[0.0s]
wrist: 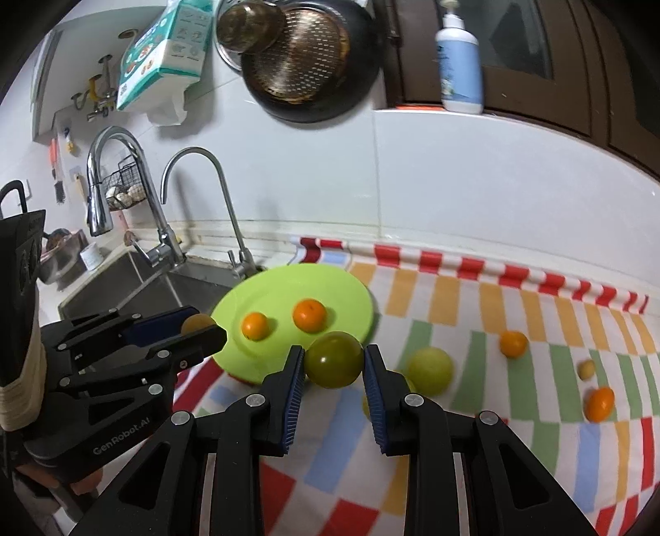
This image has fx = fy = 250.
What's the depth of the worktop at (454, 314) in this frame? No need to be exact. 31 cm
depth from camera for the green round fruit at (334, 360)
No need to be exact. 11 cm
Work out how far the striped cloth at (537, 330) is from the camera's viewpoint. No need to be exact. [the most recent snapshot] 25 cm
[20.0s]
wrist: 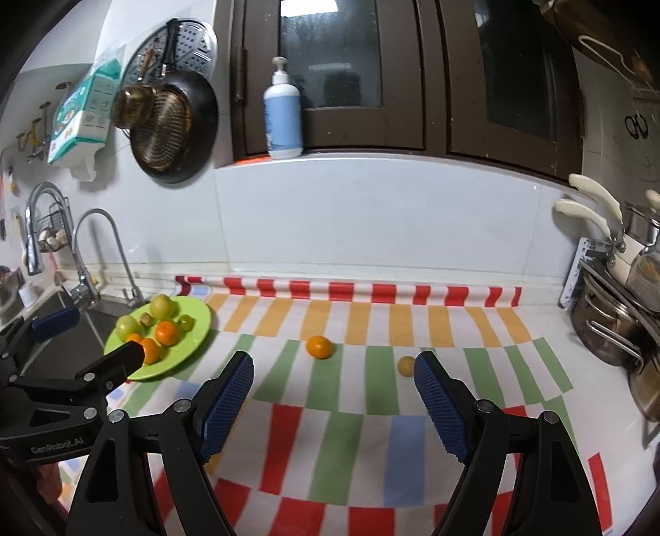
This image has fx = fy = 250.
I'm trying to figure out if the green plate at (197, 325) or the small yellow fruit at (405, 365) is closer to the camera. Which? the small yellow fruit
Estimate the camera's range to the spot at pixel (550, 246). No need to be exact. 36 cm
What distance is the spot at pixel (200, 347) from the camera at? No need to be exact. 35 cm
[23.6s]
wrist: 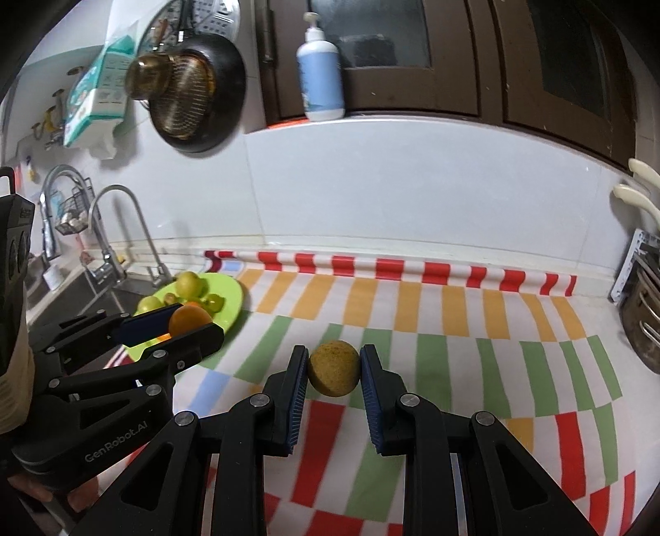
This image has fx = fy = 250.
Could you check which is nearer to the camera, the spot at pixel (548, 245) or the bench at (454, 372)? the bench at (454, 372)
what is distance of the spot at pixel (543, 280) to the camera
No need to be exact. 31 cm
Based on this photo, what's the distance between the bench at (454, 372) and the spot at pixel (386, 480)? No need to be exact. 14 cm
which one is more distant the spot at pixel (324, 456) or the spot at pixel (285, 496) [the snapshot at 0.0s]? the spot at pixel (324, 456)
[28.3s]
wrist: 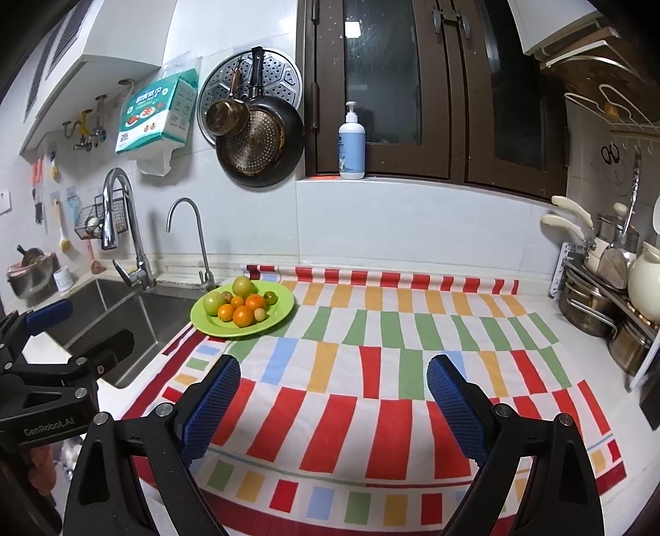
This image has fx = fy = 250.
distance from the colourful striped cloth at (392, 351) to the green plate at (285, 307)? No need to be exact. 22 cm
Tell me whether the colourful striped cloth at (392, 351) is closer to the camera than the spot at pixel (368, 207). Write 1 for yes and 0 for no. 1
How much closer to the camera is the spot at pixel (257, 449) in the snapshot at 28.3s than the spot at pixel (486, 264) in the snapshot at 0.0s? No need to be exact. 9 cm
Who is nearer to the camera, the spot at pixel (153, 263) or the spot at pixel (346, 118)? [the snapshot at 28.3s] the spot at pixel (346, 118)
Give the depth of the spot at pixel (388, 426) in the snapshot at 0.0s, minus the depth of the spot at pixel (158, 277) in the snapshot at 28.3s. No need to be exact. -61 cm
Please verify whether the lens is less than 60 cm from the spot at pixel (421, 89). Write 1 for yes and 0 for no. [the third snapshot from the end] 1
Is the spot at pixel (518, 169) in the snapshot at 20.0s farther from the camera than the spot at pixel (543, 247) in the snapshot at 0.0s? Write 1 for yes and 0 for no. 1
